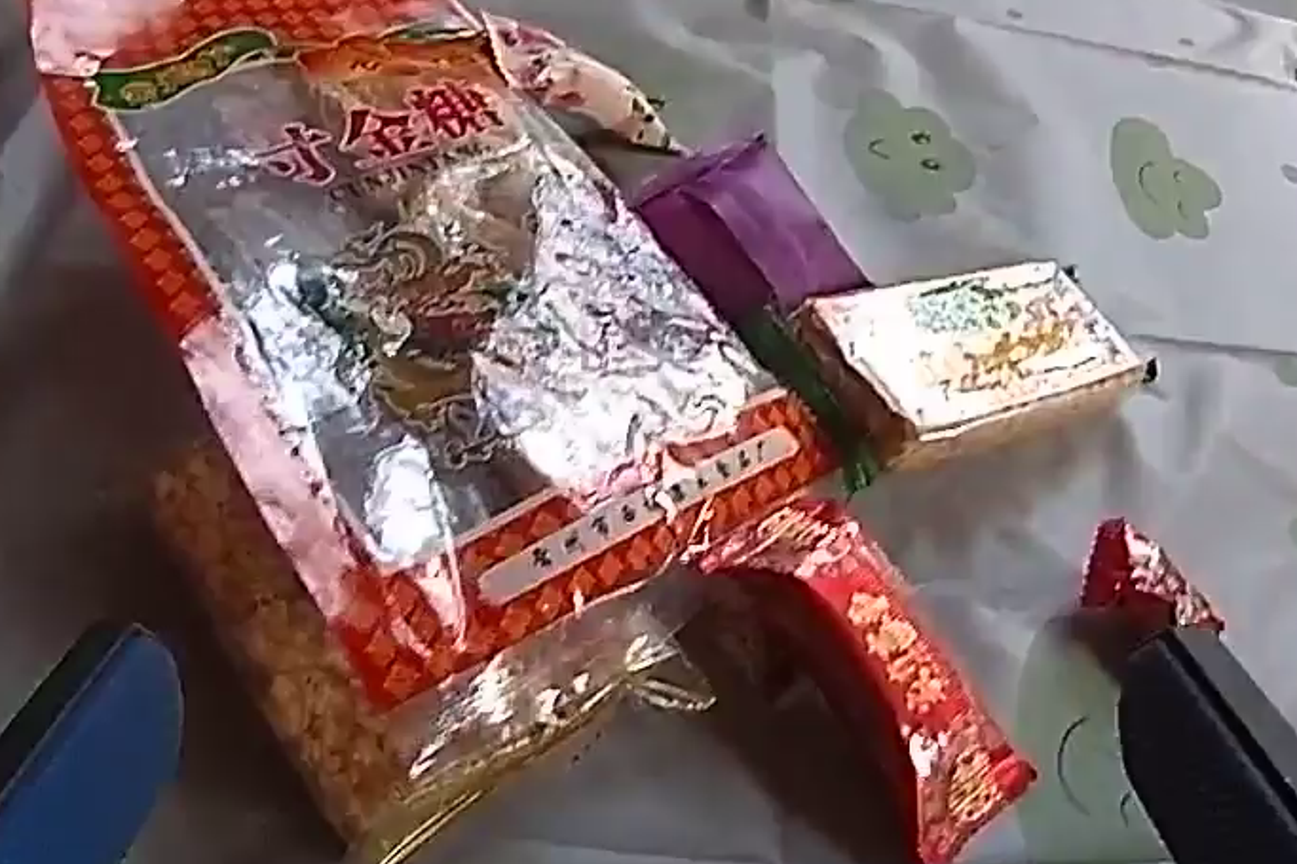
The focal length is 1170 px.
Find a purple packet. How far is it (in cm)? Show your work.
Location: (730, 215)
Edges: (688, 158), (795, 304)
Apparent size = √((795 − 688)² + (304 − 158)²) = 181 px
Actual size ≈ 5.0 cm
Depth = focal length × actual size / apparent size = 1170 × 5.0 / 181 = 32.3 cm
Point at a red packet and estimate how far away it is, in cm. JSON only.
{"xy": [815, 566], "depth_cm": 22.6}
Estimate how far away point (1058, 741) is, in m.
0.23
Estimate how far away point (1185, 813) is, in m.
0.09
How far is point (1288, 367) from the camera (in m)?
0.33
